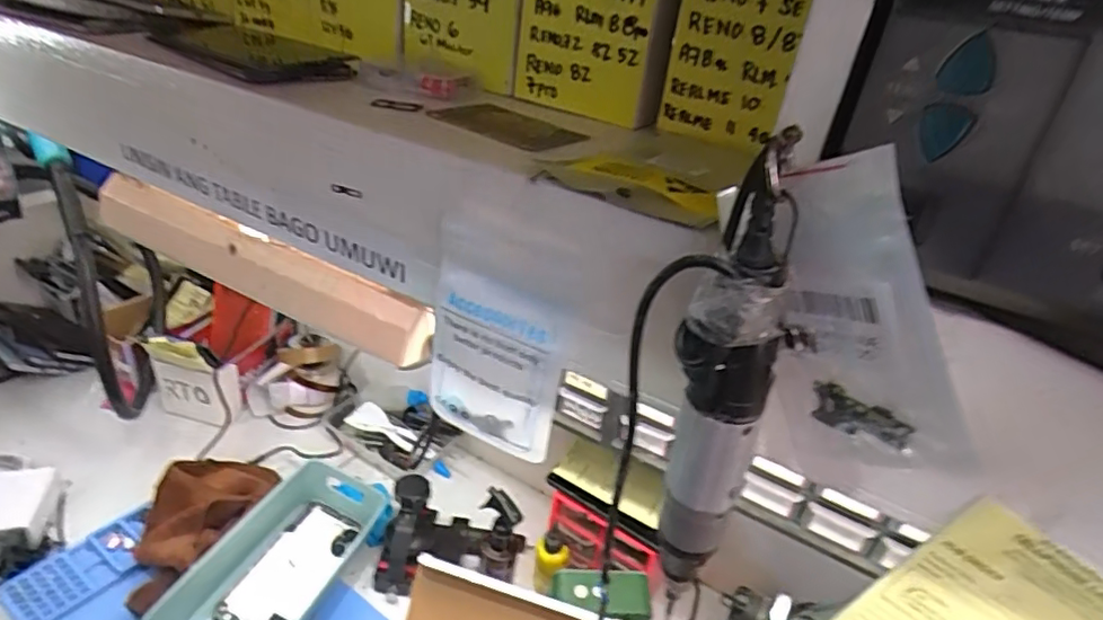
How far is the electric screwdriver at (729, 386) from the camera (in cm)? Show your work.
Opposite edges: (799, 128), (674, 587)
Real size parallel to the image plane: about 19.6 cm
Size in pixels = sqrt((799 - 674)^2 + (587 - 128)^2) = 476 px
Focal length: about 630 px
Distance from the camera = focal length * real size / size in pixels = 630 * 19.6 / 476 = 25.9 cm
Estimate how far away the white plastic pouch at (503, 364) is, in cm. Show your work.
Opposite edges: (497, 282), (498, 449)
Real size parallel to the image plane: about 9.1 cm
Size in pixels = sqrt((498 - 497)^2 + (449 - 282)^2) = 167 px
Distance from the camera = focal length * real size / size in pixels = 630 * 9.1 / 167 = 34.3 cm
